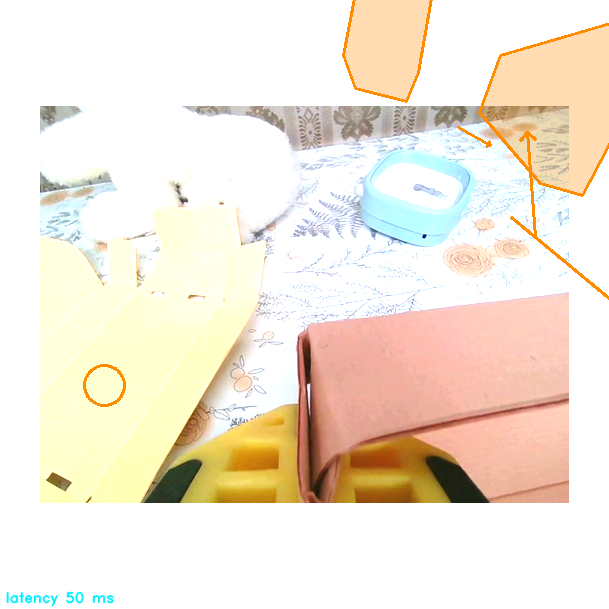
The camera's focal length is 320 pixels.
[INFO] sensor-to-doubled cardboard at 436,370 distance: 68mm
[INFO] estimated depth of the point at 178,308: 262mm
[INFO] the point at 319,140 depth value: 487mm
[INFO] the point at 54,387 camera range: 234mm
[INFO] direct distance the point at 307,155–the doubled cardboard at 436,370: 439mm
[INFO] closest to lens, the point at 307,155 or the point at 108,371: The point at 108,371
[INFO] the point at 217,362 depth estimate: 202mm
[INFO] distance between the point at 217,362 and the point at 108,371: 94mm
